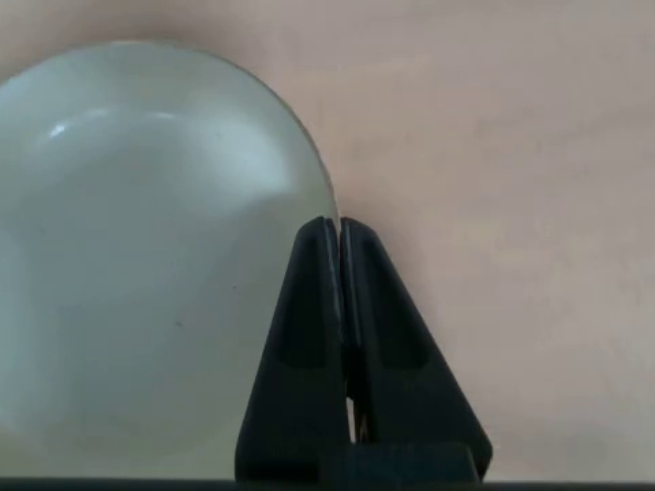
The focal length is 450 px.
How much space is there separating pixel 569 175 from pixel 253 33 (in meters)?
0.12

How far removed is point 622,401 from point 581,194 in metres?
0.07

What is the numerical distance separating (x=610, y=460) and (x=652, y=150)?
0.321 feet

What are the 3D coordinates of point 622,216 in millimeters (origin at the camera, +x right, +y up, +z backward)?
(94, 9, -147)

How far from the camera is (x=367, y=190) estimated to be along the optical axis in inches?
5.92

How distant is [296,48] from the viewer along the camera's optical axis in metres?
0.16

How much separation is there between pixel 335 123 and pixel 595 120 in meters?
0.09

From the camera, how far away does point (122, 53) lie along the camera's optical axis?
0.14 meters

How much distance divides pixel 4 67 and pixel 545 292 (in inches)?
8.40

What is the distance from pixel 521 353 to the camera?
0.14 m

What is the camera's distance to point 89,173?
0.516ft

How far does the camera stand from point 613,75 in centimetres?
15.4

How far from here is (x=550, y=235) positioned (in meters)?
0.15

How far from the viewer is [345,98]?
0.16 metres

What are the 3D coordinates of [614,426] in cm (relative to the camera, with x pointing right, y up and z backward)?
(8.5, -5.4, -13.7)

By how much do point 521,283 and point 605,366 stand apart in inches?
1.34

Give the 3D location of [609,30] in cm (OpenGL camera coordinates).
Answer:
(9.5, 7.3, -15.6)

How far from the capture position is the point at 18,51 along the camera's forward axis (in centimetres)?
16.6
